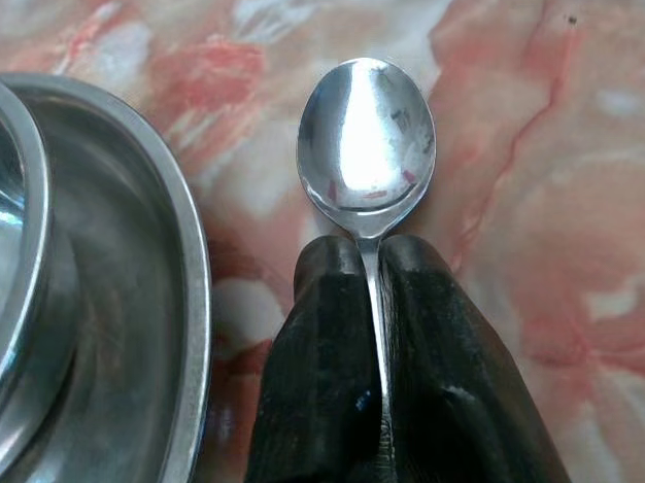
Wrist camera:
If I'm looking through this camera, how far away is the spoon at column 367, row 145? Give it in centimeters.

~10.4 cm

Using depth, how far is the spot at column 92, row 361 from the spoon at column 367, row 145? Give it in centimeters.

~8.9 cm

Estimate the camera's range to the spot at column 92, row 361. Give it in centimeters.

~10.6 cm

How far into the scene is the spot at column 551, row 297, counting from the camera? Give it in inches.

~3.8 in

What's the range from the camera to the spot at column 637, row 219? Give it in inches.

~4.0 in

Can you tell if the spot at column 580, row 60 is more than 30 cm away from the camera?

No

